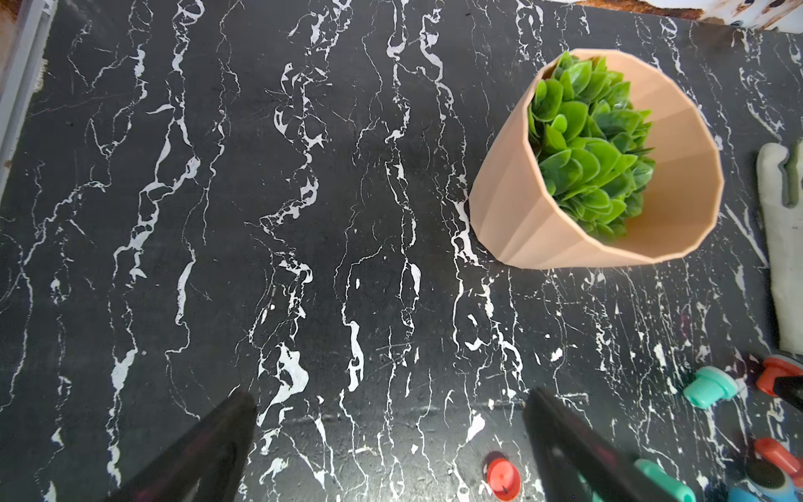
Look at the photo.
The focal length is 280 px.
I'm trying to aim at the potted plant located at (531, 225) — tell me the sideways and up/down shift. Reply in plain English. Roughly 3 inches to the right and 1 inch up.
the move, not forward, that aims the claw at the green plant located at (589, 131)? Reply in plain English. Roughly 4 inches to the right and 3 inches up.
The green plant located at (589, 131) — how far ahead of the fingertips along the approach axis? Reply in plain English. Something like 4 inches.
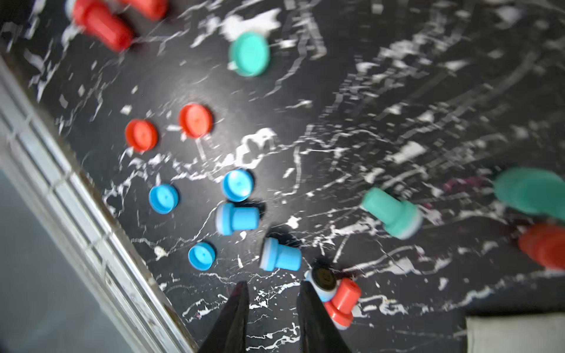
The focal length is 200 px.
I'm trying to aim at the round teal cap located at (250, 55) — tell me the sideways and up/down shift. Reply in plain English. Roughly 1 inch to the left and 4 inches up.
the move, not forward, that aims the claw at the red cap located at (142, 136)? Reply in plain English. Roughly 5 inches to the left and 2 inches up.
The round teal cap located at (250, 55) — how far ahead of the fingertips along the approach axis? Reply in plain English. Something like 4 inches.
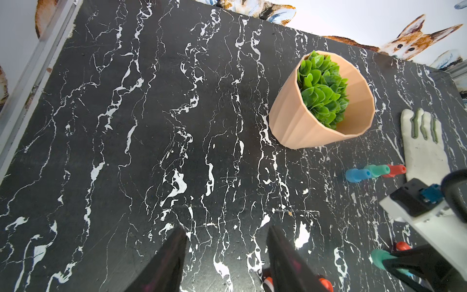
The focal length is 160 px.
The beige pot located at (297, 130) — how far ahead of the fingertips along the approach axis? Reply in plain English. Something like 7 inches.
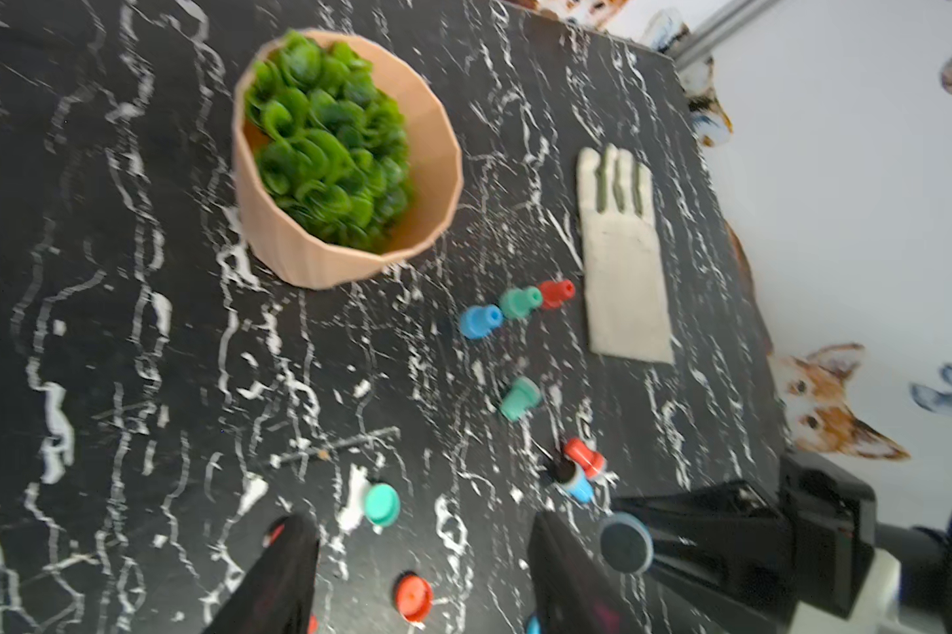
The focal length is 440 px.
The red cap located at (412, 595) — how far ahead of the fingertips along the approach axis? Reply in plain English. Something like 5 inches.
